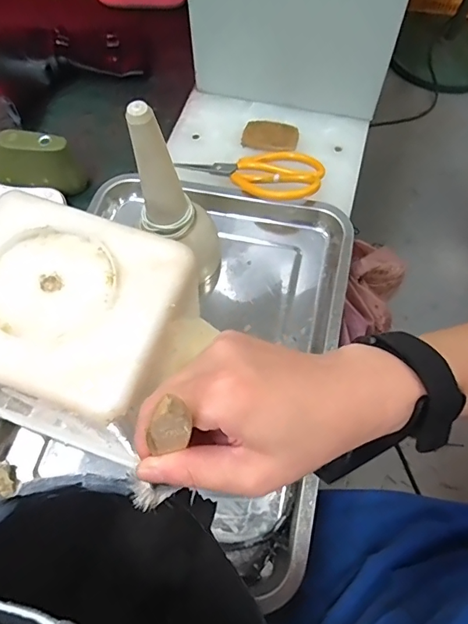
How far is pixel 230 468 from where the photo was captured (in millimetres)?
203

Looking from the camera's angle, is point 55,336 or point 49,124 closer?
point 55,336

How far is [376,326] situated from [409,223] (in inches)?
16.77

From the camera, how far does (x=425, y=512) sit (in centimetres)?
41.8

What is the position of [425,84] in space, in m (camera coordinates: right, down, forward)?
(0.758, -0.904, 1.831)

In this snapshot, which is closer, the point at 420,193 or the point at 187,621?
the point at 187,621

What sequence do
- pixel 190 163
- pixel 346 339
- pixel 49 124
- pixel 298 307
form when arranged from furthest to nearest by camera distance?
pixel 346 339 > pixel 49 124 > pixel 190 163 > pixel 298 307

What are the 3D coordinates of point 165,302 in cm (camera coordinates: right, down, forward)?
(-4.4, -0.6, 29.3)

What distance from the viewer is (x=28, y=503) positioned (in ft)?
0.79

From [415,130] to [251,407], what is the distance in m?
1.76

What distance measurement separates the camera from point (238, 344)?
0.698ft

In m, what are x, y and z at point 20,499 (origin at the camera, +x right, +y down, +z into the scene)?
(-0.111, 0.097, 0.239)

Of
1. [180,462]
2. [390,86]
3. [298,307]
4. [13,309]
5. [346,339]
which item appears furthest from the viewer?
[390,86]

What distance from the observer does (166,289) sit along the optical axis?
0.972ft

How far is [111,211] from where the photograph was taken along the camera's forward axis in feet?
1.74

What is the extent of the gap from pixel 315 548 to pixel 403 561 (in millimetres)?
83

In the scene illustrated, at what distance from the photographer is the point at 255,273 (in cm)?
48.9

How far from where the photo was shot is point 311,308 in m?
0.47

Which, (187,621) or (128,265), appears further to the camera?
(128,265)

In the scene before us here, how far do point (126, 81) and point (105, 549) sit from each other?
2.153 feet

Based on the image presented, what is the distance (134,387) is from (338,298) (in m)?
0.25

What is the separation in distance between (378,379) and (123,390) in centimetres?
14.1

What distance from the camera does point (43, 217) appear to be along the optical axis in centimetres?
31.3
